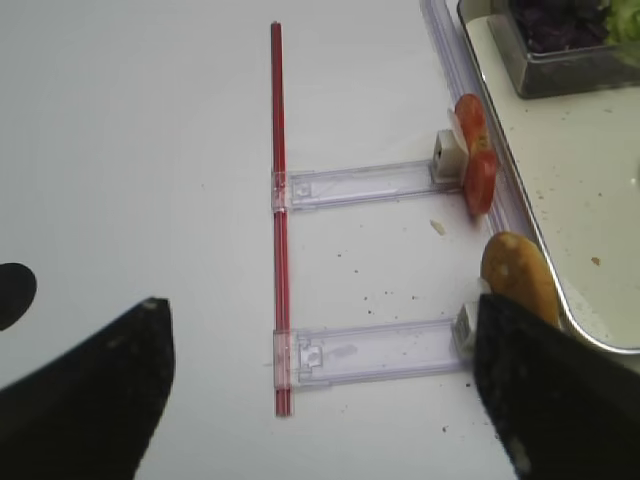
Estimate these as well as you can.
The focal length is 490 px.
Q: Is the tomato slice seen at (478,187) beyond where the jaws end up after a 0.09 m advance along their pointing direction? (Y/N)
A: Y
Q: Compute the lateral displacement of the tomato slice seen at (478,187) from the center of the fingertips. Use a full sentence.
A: The lateral shift required before the jaws line up with the tomato slice seen at (478,187) is 0.109 m right.
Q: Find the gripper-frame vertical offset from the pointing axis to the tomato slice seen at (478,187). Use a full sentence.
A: The gripper's vertical error to the tomato slice seen at (478,187), expressed in its own frame, is 0.034 m down.
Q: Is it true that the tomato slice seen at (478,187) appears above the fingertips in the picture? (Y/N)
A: Y.
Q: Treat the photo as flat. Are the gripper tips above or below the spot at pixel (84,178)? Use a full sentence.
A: The gripper tips appear below the spot at pixel (84,178) in the photo.
